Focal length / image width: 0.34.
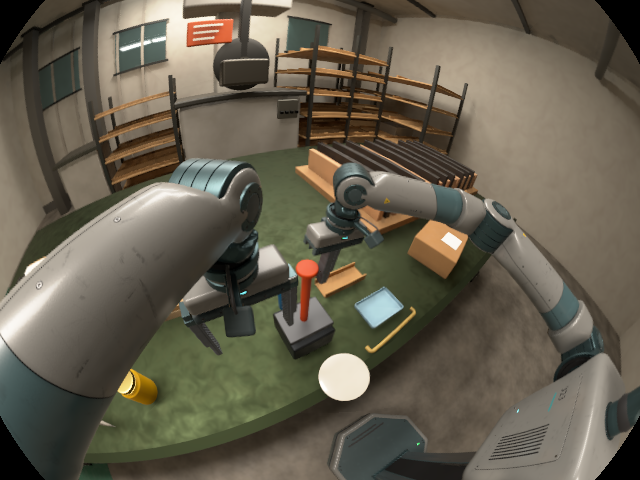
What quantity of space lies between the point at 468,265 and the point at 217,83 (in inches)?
152.14

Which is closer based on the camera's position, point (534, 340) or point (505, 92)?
point (534, 340)

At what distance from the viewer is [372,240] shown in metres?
0.378

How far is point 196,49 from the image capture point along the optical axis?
2765mm

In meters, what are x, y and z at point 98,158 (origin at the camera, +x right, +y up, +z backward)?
(-3.389, 1.247, -1.967)

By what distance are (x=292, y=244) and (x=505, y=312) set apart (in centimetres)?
249.3

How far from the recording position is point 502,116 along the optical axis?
114.80 inches

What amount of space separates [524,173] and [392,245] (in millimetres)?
4377

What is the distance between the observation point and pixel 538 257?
0.979 feet

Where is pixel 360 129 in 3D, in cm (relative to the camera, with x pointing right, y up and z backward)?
(88.8, 242.3, -435.7)

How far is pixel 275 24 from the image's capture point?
3.159 m

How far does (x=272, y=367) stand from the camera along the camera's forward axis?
0.652 metres

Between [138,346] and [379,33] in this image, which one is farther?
[379,33]

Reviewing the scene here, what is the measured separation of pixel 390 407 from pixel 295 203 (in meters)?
1.575

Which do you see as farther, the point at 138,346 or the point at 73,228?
the point at 73,228

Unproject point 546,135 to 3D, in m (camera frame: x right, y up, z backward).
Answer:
(4.325, 1.995, -2.229)

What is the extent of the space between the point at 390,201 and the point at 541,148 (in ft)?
16.260

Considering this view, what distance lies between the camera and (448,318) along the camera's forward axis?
1760 mm

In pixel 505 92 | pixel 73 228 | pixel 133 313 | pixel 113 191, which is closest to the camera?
pixel 133 313

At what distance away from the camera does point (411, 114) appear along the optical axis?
488.2 centimetres

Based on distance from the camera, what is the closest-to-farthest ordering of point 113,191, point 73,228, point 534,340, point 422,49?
point 73,228 < point 534,340 < point 113,191 < point 422,49

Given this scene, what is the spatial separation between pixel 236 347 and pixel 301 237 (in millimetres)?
657

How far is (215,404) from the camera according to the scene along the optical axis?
51.6 cm
